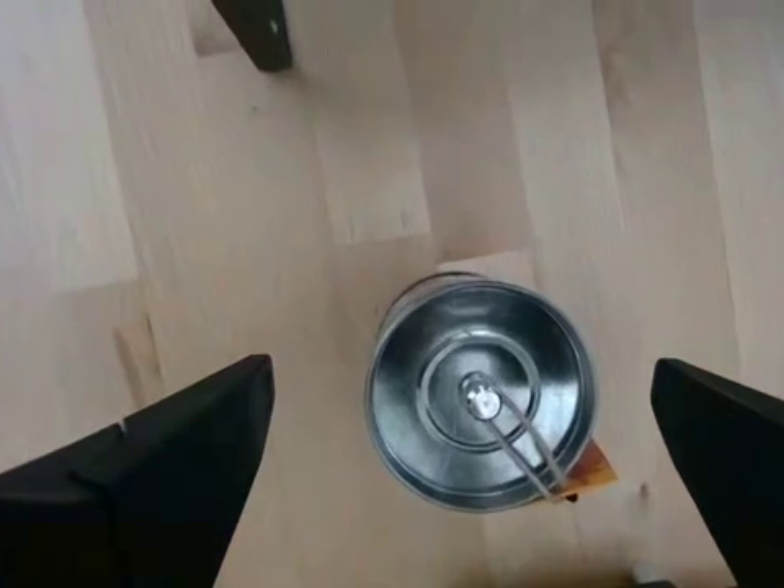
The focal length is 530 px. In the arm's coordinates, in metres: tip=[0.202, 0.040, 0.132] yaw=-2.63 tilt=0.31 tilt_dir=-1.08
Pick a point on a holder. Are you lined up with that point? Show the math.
Holder: at (479, 400)
Spot straight below the gripper: (452, 343)
Error right in the image: about 0.008 m
Error up in the image: about -0.017 m
Image right, in the arm's axes = (cos(yaw), sin(yaw)) = (cos(-2.63), sin(-2.63)) = (-0.872, -0.490)
Image up, in the arm's axes = (-sin(yaw), cos(yaw)) = (0.490, -0.872)
Move = error right * image right + error up * image up = 0.008 * (-0.872, -0.490) + (-0.017) * (0.490, -0.872) = (-0.015, 0.011) m
Target = tip + move = (0.202, 0.040) + (-0.015, 0.011) = (0.187, 0.051) m
Distance to move = sqrt((-0.015)^2 + 0.011^2) = 0.019 m
Lined up (within 0.02 m)? 0.019 < 0.02, so yes
